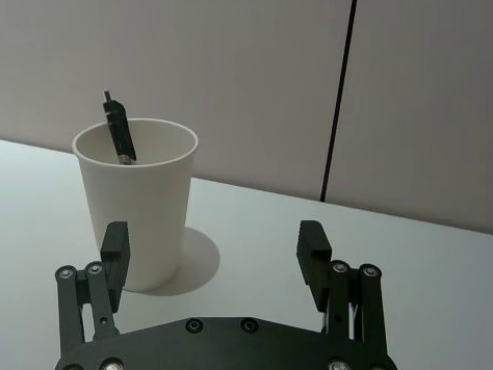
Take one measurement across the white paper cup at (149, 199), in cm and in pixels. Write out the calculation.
Real span ≈ 12.8 cm
Edge pixels: (129, 120), (169, 278)
Span in pixels = √((169 - 129)² + (278 - 120)²) = 163 px
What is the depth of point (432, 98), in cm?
36.8
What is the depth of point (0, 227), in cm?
38.4
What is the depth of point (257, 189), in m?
0.47
